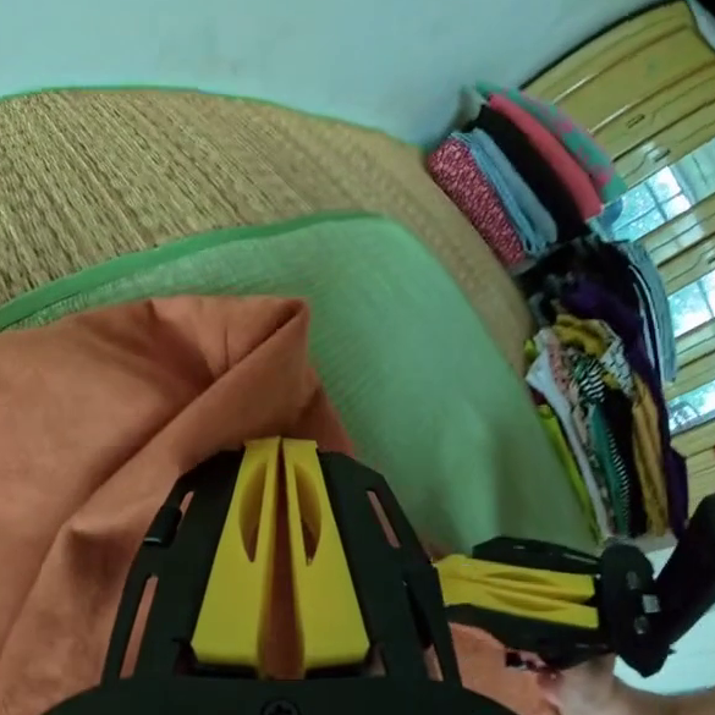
i need the depth for pixel (97,436)
Round it.
Answer: About 0.09 metres
what depth is the orange long sleeve at (56,495) at
Round it.
Answer: About 0.08 metres
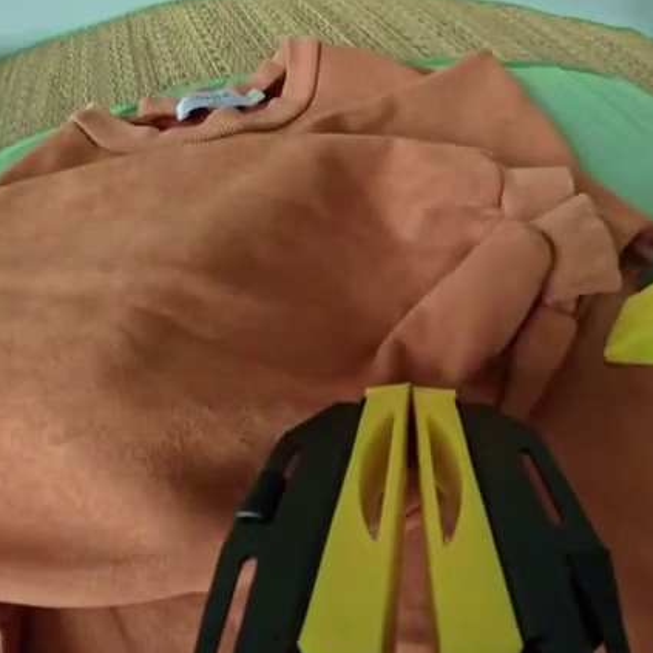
i need the depth for pixel (351,131)
Round it.
Answer: About 0.27 metres
what depth is pixel (641,161) at
Round it.
Answer: About 0.34 metres
